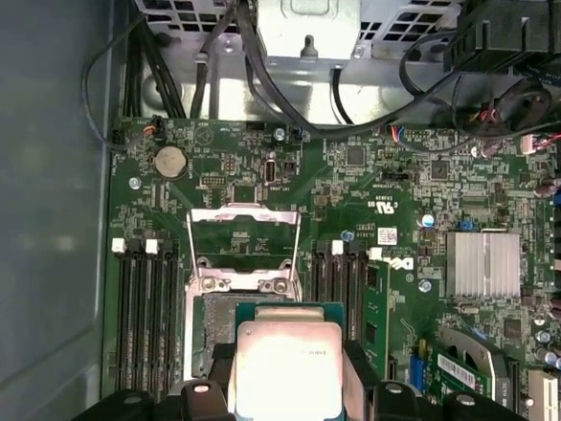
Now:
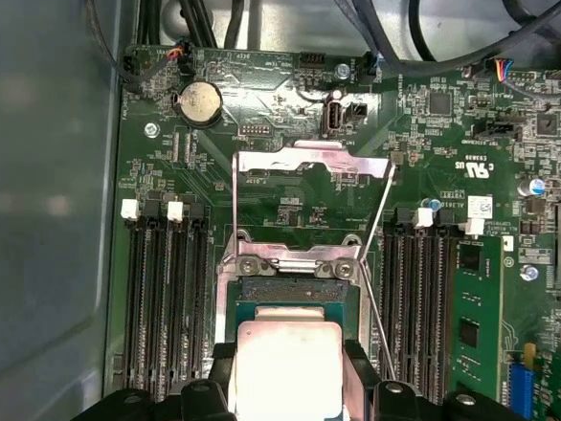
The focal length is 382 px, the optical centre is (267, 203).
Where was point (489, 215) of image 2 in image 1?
[394, 242]
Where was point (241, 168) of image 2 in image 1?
[194, 219]
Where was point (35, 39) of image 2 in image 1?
[50, 142]
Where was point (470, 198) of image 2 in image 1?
[379, 229]
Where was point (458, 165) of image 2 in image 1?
[369, 203]
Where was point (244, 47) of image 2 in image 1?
[206, 112]
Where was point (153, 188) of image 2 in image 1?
[136, 227]
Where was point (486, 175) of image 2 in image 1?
[392, 211]
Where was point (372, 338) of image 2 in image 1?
hidden
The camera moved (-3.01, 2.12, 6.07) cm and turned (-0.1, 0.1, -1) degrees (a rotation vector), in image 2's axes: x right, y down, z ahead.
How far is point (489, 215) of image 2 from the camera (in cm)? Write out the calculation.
In image 1: (394, 242)
Lens distortion: small
Corrected for the turn = (394, 242) rotated by (0.1, -0.1, 1) degrees = (393, 244)
Parallax in x = 393 - 489 = -96 px
Pixels from centre = 393 - 267 = 126 px
Depth = (focal length * move right - pixels from centre * move ahead) / parallax = (382 * (-3.01) - 126 * 6.07) / (-96) = (-1149.82 - 764.82) / (-96) = -1914.64 / (-96) = 19.9 cm
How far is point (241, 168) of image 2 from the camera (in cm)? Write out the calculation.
In image 1: (194, 219)
Lens distortion: small
Corrected for the turn = (194, 219) rotated by (0.1, -0.1, 1) degrees = (193, 217)
Parallax in y = 217 - 168 = 49 px
Pixels from centre = 217 - 203 = 14 px
Depth = (focal length * move down - pixels from centre * move ahead) / parallax = (382 * 2.12 - 14 * 6.07) / 49 = (809.84 - 84.98) / 49 = 724.86 / 49 = 14.8 cm
